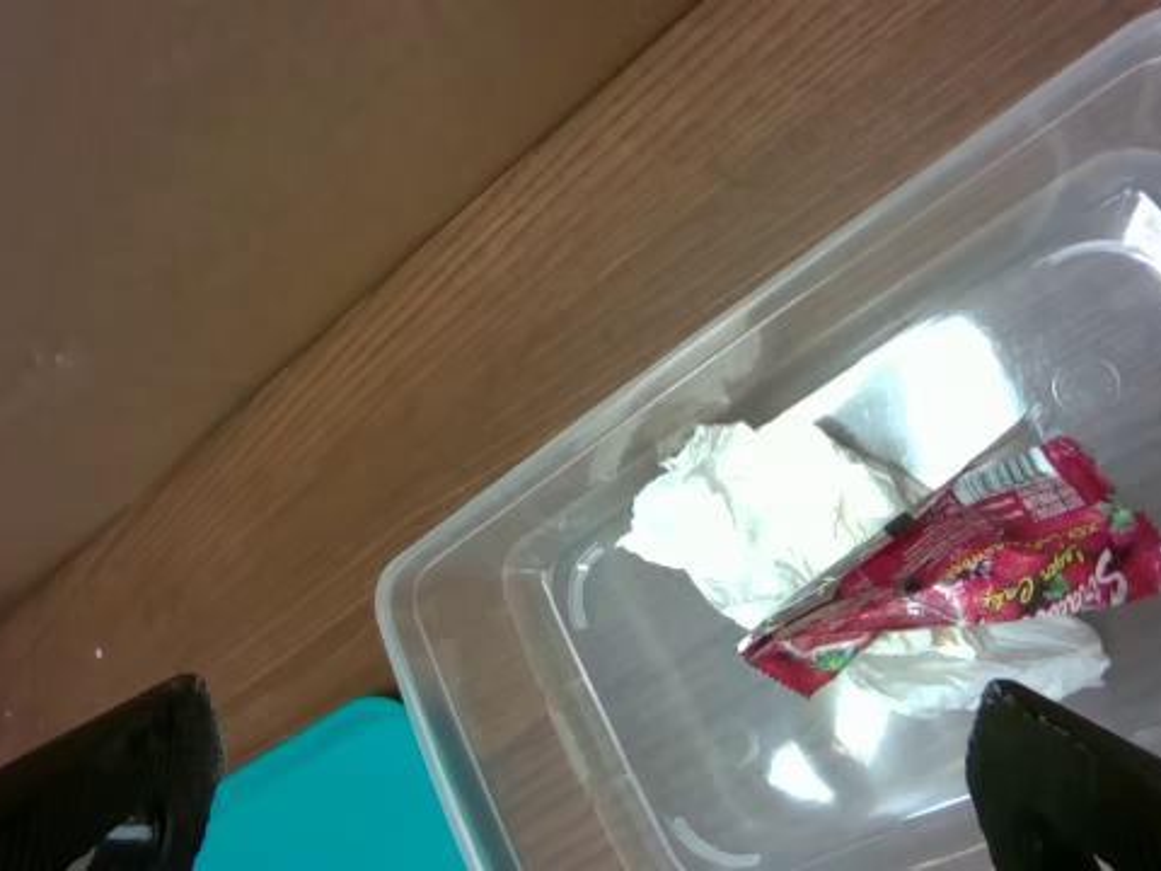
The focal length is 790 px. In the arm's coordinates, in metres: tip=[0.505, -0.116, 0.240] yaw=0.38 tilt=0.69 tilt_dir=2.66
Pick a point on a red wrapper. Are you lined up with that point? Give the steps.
Red wrapper: pixel (1019, 548)
Going straight down, the gripper lands at: (858, 576)
Offset right in the image ≈ 0.047 m
Offset up in the image ≈ 0.010 m
Image right, in the arm's axes = (cos(yaw), sin(yaw)) = (cos(0.38), sin(0.38)) = (0.929, 0.371)
Image up, in the arm's axes = (-sin(yaw), cos(yaw)) = (-0.371, 0.929)
Move = offset right × image right + offset up × image up = 0.047 × (0.929, 0.371) + 0.010 × (-0.371, 0.929) = (0.040, 0.027) m
Target = tip + move = (0.505, -0.116) + (0.040, 0.027) = (0.545, -0.089) m
Length of the move = √(0.040² + 0.027²) = 0.048 m
Lined up (within 0.02 m)? 0.048 ≥ 0.02, so no
